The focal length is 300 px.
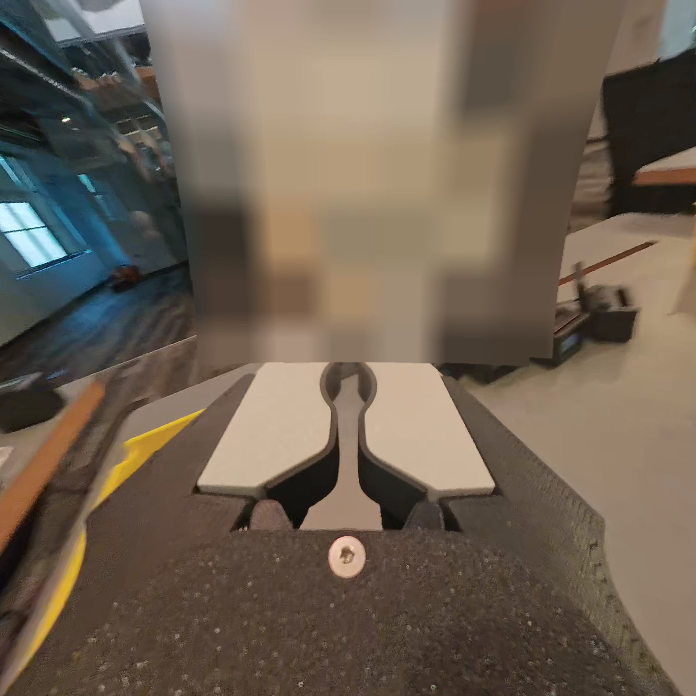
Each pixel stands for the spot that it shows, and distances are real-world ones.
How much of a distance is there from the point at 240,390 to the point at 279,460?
0.029m

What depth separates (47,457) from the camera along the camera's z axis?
1.270 feet

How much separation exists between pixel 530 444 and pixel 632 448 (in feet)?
0.270

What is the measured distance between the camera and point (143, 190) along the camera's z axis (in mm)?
4912

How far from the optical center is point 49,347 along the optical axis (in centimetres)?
376.6

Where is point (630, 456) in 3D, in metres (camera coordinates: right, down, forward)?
(0.257, 0.098, 0.272)

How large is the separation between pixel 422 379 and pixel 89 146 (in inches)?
267.82

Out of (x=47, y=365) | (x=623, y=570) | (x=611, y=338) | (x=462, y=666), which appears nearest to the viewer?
(x=462, y=666)

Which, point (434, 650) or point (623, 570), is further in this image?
point (623, 570)

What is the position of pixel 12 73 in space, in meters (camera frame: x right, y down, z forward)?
(-3.715, -3.049, 3.419)

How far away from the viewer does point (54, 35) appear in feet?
8.606

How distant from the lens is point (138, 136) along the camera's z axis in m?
4.524

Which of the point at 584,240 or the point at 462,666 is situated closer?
the point at 462,666

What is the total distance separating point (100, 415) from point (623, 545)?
8.586ft

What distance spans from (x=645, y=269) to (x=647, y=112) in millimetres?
1017

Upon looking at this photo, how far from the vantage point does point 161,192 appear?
4.833m

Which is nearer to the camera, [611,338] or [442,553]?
[442,553]

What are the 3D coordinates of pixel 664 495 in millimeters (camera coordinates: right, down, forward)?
(254, 118, 240)

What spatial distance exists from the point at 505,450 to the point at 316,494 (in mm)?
47

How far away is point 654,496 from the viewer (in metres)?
0.242

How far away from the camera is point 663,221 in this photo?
65.9 centimetres

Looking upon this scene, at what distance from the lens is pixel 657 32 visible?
472.0 cm

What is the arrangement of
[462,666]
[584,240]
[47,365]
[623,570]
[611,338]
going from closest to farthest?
[462,666] < [623,570] < [611,338] < [584,240] < [47,365]
